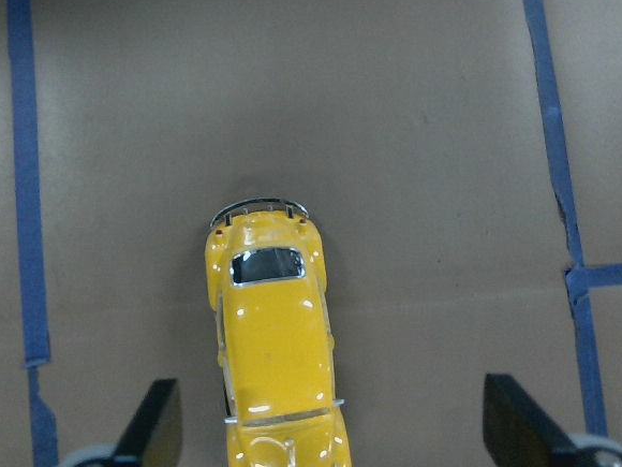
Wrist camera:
gripper-frame offset to the yellow beetle car at (264,249)? I need it in cm. Reply in plain English.
That's 2.2 cm to the left, 3.9 cm up and 3.3 cm forward.
